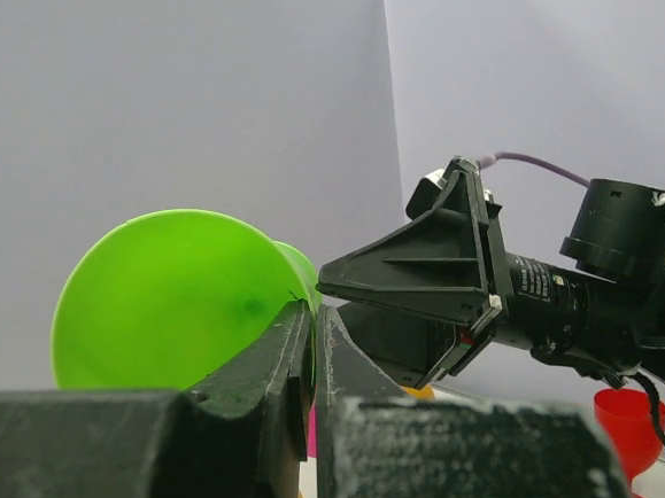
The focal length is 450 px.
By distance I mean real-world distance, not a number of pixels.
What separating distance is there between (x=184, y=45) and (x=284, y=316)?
0.67 m

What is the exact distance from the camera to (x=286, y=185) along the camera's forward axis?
83.6cm

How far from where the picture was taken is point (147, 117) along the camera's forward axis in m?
0.65

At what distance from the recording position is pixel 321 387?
0.08 m

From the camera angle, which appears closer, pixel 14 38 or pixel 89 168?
pixel 14 38

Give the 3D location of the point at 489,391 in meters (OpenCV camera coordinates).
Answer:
(0.352, 0.320, 0.996)

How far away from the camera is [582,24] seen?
74.6cm

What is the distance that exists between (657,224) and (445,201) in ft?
0.41

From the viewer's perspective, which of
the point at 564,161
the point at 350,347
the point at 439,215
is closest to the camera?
the point at 350,347

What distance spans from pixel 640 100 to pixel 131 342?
837mm

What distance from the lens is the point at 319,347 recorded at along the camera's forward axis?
10.1 centimetres

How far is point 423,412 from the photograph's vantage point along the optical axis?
33 mm

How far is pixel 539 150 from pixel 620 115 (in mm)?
136

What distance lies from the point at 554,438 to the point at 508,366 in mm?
1017

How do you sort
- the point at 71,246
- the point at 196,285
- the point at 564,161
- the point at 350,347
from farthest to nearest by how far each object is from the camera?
1. the point at 564,161
2. the point at 71,246
3. the point at 196,285
4. the point at 350,347

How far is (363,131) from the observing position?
37.69 inches

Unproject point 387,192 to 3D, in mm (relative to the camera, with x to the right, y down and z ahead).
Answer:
(125, -129, 1029)

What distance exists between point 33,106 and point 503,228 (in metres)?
0.81

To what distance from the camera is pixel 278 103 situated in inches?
31.69

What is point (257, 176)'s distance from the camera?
0.79 m

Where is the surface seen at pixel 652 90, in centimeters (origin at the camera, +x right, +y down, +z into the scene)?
(49.8, -24.7, 70.2)

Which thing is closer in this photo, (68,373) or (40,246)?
(68,373)

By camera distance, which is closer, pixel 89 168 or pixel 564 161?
pixel 89 168
